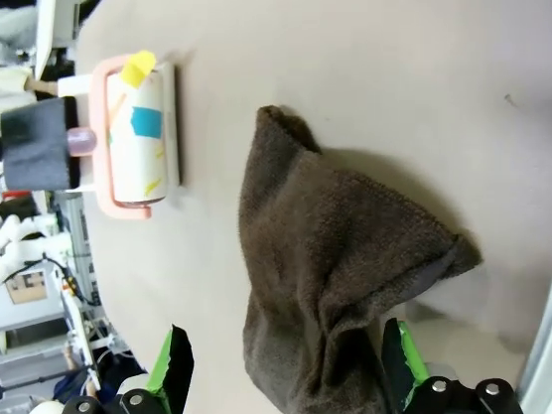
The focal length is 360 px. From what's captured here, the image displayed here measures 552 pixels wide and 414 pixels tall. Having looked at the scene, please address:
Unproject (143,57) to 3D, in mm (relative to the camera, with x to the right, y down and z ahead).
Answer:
(-101, -116, 249)

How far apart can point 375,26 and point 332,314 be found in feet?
0.420

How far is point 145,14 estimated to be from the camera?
1.074 ft

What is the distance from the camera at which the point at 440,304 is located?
0.142 metres

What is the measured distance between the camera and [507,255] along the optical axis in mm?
117

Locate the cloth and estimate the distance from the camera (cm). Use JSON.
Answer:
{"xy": [341, 269], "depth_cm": 14.7}

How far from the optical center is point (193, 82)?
27.1 centimetres

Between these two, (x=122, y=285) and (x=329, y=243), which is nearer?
(x=329, y=243)

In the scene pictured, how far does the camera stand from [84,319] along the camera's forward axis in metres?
1.918

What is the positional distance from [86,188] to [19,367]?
216.33 inches

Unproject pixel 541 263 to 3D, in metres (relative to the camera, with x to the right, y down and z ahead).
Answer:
(0.097, 0.019, 0.106)

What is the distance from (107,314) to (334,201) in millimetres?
702

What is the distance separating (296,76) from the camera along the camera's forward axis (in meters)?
0.187

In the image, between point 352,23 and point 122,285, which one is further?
point 122,285

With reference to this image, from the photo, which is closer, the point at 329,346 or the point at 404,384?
the point at 404,384

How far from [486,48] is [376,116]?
59mm

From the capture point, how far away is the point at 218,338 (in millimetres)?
306

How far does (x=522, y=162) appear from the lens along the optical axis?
108mm
